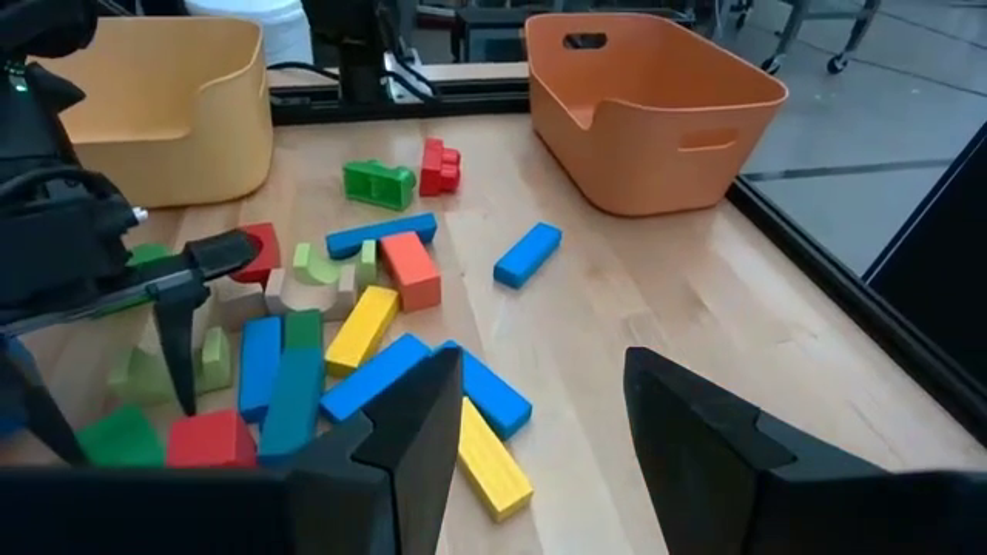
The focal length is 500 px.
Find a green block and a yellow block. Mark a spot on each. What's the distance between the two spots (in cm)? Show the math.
Green block: pixel (378, 185), depth ≈ 47.2 cm
Yellow block: pixel (498, 480), depth ≈ 27.3 cm
Offset in the image plane ≈ 22.8 cm
Depth offset = 47.2 - 27.3 = 19.9 cm
Distance = sqrt(offset in the image plane^2 + depth offset^2) = sqrt(22.8^2 + 19.9^2) = 30.3 cm
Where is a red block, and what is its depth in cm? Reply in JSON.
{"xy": [440, 159], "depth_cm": 49.6}
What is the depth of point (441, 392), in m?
0.083
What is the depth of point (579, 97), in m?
0.646
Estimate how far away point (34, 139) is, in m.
0.248
